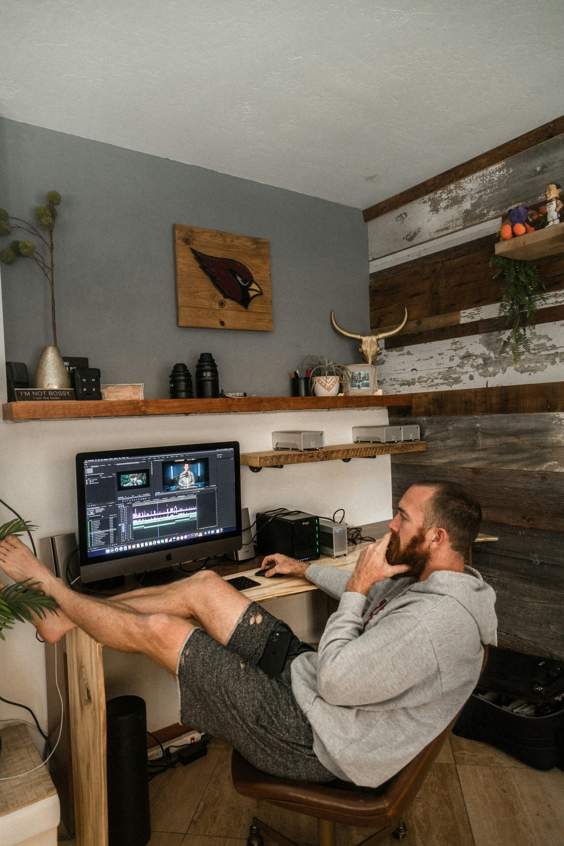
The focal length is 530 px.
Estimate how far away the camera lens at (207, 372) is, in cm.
235.9
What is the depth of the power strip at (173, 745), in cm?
226.2
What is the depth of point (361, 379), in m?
2.932
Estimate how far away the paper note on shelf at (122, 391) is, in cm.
206.6
